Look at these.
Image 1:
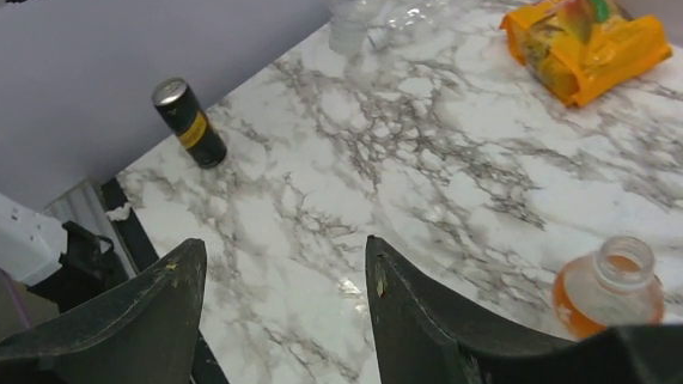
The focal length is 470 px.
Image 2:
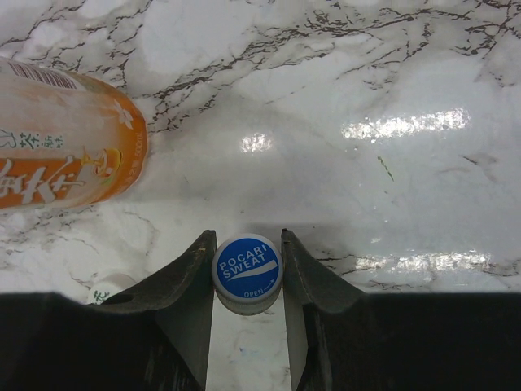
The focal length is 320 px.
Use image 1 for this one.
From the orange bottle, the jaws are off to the left as seen in the photo.
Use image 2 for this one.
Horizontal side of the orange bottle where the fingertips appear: right
